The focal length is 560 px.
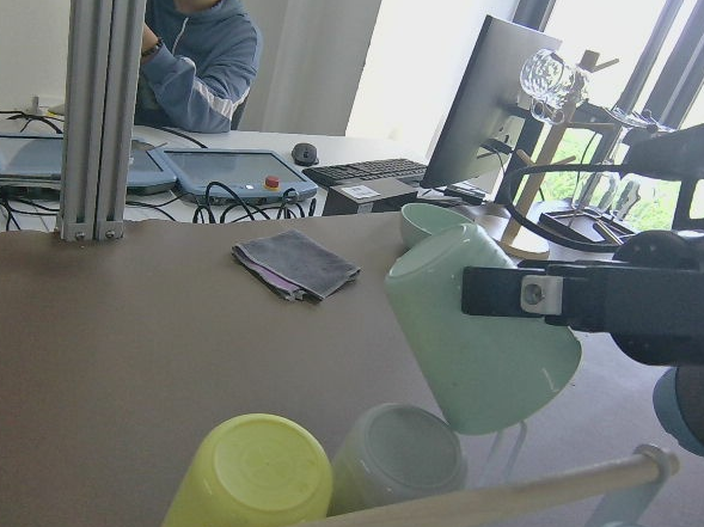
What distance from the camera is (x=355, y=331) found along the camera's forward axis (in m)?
0.622

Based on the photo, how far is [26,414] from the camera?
0.407 m

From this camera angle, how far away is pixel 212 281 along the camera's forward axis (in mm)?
630

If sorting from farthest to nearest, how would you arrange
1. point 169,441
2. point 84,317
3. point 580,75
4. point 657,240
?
point 580,75, point 84,317, point 169,441, point 657,240

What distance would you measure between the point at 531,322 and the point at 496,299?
25 mm

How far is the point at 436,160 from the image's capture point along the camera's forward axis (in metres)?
1.027

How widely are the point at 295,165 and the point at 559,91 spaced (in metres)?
0.700

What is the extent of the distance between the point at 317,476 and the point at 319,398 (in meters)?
0.286

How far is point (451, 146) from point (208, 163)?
0.499 metres

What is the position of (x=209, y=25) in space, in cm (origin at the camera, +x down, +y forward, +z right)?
(-58.2, 135.0, -34.8)

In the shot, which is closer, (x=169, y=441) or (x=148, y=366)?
(x=169, y=441)

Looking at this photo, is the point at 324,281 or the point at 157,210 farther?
the point at 157,210

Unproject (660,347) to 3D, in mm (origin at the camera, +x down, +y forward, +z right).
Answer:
(37, 249, 137)

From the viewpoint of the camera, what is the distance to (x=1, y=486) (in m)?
0.353

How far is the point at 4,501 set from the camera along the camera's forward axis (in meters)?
0.346

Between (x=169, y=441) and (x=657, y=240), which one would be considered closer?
(x=657, y=240)

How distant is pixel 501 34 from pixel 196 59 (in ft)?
2.524

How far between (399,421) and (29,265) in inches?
18.20

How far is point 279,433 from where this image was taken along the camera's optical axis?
9.41 inches

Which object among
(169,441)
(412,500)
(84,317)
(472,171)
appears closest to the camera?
(412,500)

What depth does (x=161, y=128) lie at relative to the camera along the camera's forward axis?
1.291 m

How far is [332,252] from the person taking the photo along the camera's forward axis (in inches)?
30.67

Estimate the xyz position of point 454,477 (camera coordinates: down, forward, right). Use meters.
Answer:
(0.096, 0.250, 0.046)
